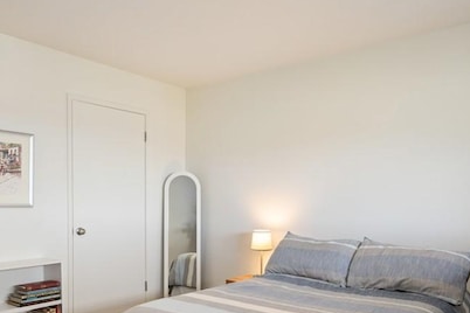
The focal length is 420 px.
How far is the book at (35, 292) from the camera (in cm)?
308.8
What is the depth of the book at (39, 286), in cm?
313.9
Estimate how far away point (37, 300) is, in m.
3.061
